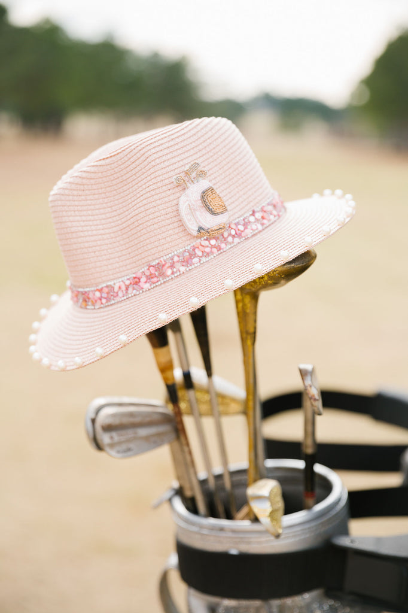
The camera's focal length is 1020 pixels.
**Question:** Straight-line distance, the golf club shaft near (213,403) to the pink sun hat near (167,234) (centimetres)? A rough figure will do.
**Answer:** about 19cm

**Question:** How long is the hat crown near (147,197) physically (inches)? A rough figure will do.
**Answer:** about 8in

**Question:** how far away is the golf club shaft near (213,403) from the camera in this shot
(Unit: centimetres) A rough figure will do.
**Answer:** about 108cm

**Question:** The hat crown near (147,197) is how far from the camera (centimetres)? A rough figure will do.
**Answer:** about 99cm

